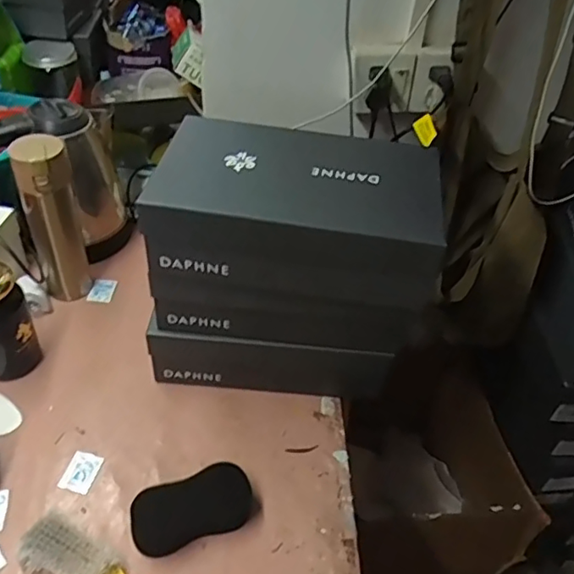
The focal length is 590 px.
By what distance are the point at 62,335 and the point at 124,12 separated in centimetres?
77.8

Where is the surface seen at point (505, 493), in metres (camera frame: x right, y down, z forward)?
(0.411, 0.387, 1.100)

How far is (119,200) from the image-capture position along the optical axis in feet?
3.033

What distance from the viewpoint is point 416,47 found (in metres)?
0.817

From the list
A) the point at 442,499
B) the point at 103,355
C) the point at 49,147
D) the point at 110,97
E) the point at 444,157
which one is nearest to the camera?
the point at 49,147

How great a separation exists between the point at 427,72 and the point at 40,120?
21.14 inches

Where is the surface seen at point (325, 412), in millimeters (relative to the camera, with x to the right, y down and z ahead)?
(50, 162, 754)

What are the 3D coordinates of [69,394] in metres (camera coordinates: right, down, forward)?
(-0.277, 0.137, 0.746)

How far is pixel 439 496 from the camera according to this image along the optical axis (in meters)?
1.261

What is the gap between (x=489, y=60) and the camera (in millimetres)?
838

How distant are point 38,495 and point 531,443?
81.4 cm

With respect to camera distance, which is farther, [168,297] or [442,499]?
[442,499]

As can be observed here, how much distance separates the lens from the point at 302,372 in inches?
29.43

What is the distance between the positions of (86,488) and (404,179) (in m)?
0.488

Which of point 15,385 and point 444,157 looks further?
point 444,157

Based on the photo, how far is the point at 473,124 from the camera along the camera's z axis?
856 mm

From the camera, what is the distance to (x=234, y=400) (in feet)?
2.472

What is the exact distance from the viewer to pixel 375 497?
132.8 cm

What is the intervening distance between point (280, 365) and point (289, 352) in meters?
0.030

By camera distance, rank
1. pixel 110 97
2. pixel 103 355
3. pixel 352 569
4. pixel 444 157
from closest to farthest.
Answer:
pixel 352 569 → pixel 103 355 → pixel 444 157 → pixel 110 97

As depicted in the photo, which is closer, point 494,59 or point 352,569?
point 352,569

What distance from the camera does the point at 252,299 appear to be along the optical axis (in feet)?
2.105

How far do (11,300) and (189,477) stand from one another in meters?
0.301
